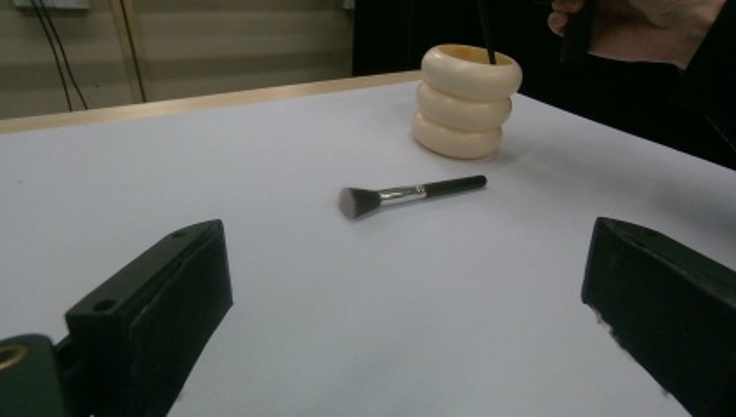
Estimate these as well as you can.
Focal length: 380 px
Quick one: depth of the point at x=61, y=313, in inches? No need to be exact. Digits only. 8
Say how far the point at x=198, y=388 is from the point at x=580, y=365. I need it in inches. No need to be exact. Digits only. 8
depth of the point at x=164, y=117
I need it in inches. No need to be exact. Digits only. 16
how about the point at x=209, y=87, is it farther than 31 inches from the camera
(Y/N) Y
